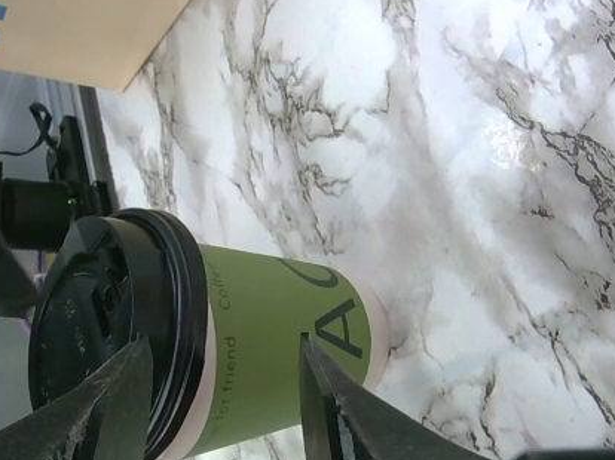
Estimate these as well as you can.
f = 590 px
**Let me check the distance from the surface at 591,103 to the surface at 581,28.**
2.5 cm.

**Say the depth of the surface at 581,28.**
20.1 cm.

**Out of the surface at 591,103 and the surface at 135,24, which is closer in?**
The surface at 591,103.

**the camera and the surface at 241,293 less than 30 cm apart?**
Yes.

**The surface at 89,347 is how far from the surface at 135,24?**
28.9 cm.

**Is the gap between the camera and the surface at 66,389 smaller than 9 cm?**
No.

